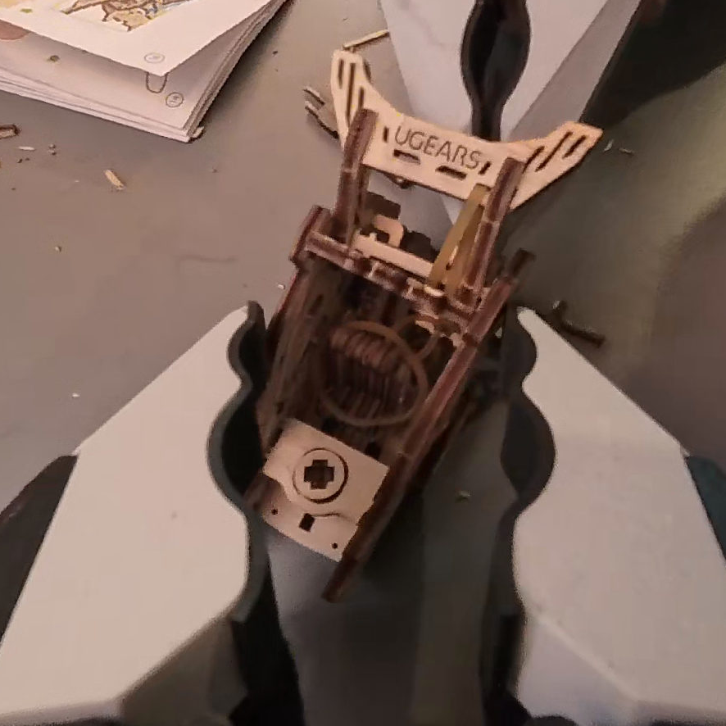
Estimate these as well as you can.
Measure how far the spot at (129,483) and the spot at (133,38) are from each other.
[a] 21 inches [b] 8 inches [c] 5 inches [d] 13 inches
[b]

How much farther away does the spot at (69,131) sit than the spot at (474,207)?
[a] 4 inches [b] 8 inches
[a]

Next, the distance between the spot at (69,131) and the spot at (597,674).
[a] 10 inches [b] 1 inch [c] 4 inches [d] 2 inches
[a]

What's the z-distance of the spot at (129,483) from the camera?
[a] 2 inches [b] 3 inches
[b]

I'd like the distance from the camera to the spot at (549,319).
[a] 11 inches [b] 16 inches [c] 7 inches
[c]

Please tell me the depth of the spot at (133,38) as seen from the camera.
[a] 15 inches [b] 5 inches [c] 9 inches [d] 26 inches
[c]

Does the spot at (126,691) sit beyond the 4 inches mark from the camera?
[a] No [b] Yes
[a]

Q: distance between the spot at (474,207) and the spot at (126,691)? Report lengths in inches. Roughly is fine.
4 inches.

